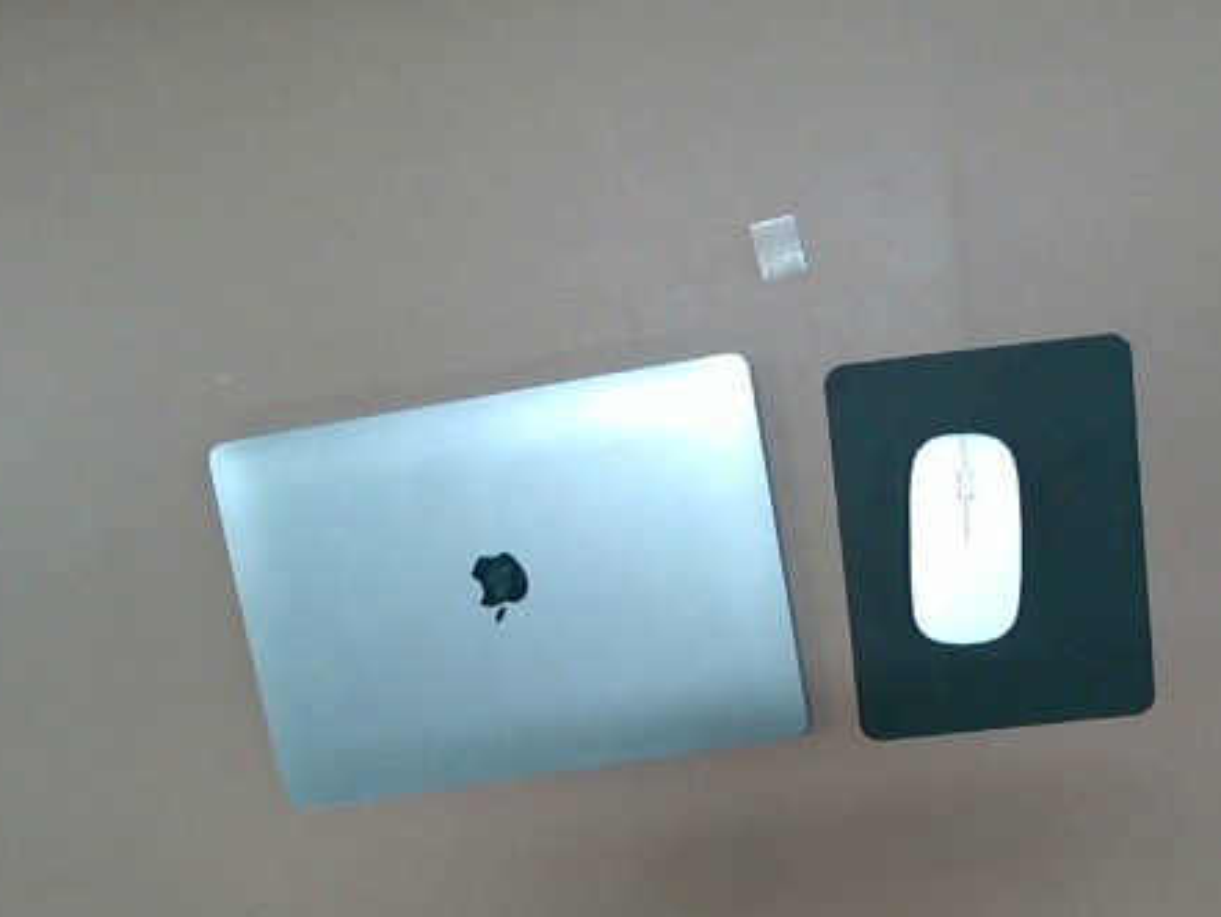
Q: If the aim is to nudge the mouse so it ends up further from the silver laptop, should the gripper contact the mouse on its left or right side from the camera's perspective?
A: left
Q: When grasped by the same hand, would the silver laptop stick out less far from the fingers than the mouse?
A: no
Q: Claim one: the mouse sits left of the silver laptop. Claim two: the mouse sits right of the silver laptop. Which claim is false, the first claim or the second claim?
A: the first claim
